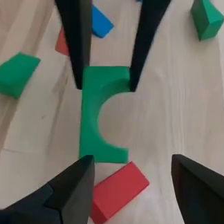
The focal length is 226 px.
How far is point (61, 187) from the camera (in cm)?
7.3
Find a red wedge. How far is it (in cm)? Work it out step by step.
Position in the image: (118, 191)
Opposite edges: (103, 180), (125, 206)
Size in pixels = √((125 − 103)² + (206 − 180)²) = 34 px
Real size ≈ 2.9 cm
Distance from the camera = focal length × real size ÷ size in pixels = 226 × 2.9 ÷ 34 = 19.3 cm
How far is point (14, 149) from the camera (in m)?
0.224
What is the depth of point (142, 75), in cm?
27.1
